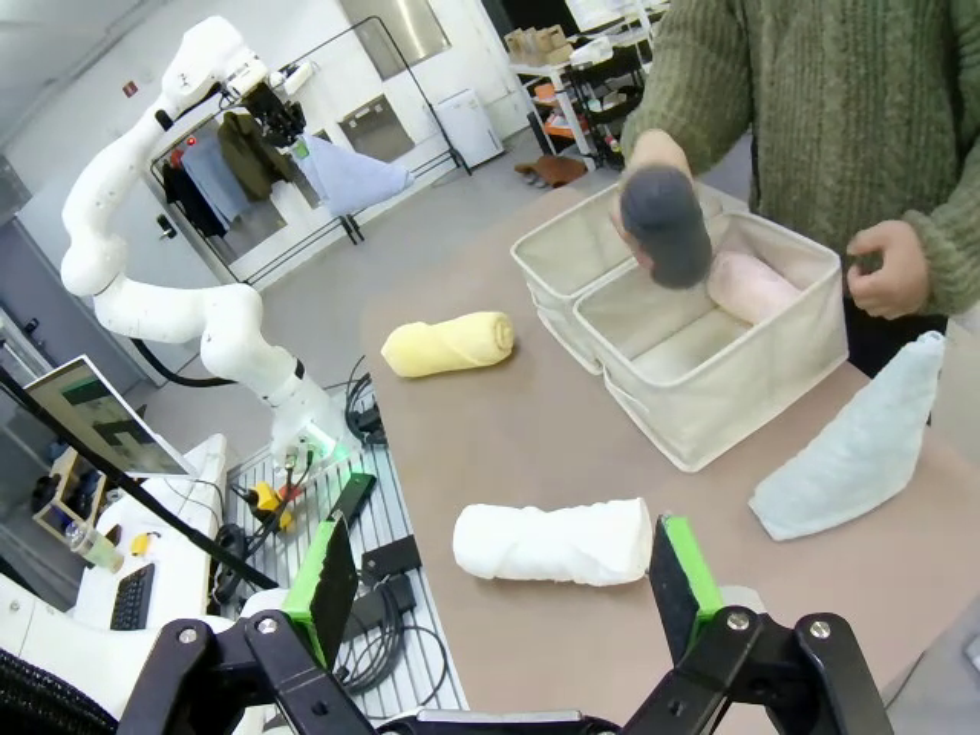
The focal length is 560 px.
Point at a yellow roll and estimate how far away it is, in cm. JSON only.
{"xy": [475, 340], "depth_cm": 87.0}
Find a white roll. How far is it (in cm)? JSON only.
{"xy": [597, 544], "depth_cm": 51.5}
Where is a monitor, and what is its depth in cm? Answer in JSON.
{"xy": [77, 394], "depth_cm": 94.4}
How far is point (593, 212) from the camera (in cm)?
88.4
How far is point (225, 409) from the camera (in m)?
3.23
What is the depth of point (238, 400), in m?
3.23
